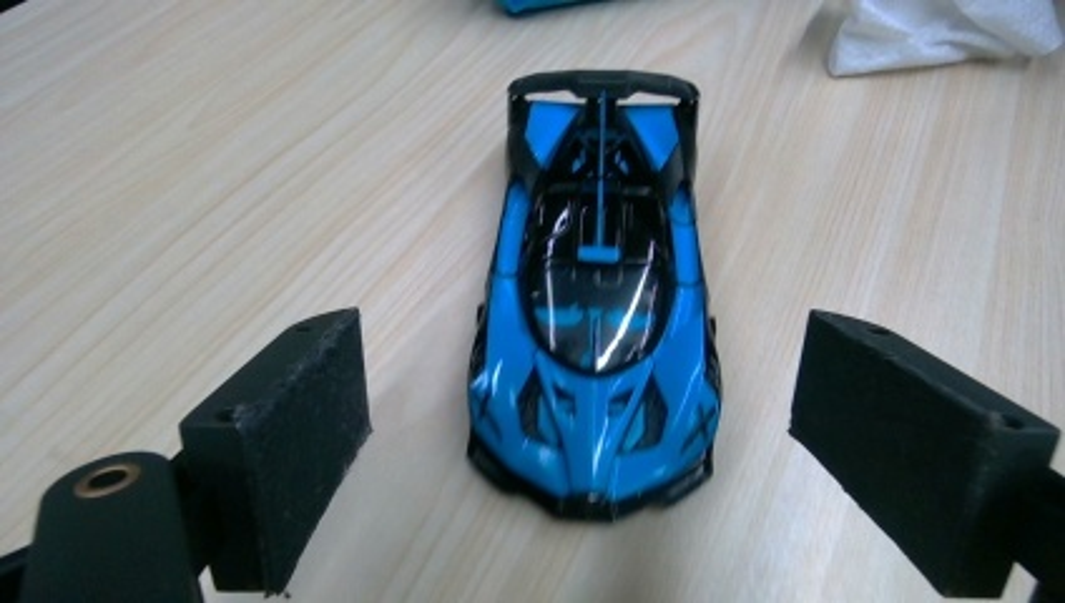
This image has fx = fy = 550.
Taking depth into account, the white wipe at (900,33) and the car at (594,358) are 214 mm apart.
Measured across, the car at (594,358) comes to 64 mm.
